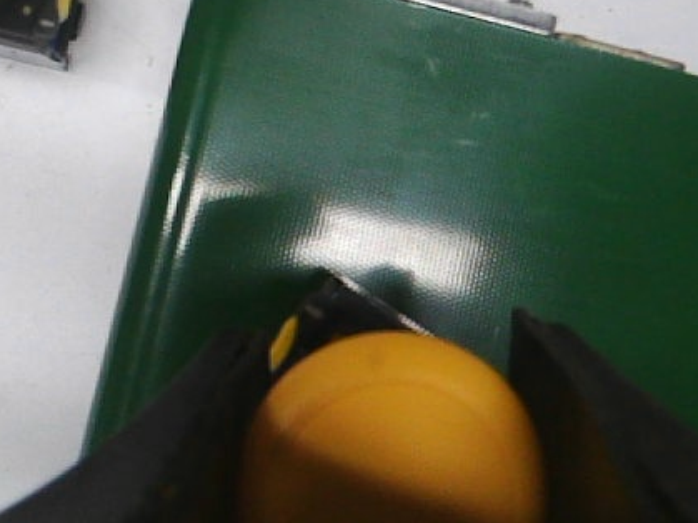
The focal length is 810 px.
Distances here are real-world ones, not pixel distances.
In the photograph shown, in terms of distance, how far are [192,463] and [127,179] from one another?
16.3cm

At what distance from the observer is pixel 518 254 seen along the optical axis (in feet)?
0.592

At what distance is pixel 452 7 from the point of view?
0.175 metres

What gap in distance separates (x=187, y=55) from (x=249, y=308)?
0.183 feet

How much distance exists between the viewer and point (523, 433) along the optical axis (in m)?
0.110

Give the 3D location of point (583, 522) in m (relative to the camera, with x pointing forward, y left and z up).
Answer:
(0.097, -0.027, -0.030)

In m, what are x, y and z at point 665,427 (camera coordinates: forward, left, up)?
(0.091, -0.035, -0.018)

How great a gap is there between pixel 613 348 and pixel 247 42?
105mm

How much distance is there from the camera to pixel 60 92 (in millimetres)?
236

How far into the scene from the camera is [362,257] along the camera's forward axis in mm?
177

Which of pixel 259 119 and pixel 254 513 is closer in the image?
pixel 254 513

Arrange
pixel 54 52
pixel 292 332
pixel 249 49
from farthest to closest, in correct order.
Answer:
pixel 54 52
pixel 249 49
pixel 292 332

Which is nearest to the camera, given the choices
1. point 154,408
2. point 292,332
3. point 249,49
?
point 154,408

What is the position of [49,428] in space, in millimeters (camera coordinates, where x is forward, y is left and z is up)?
(239, 84, -46)

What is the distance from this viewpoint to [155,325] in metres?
0.173

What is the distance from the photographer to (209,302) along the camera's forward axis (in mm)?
173

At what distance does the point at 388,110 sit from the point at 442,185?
0.066 feet

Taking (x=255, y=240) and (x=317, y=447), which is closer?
(x=317, y=447)

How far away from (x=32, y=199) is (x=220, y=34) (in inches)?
3.72

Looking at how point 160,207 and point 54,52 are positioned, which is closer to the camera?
point 160,207

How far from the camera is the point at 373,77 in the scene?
175 millimetres

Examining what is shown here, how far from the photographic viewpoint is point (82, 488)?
3.13 inches
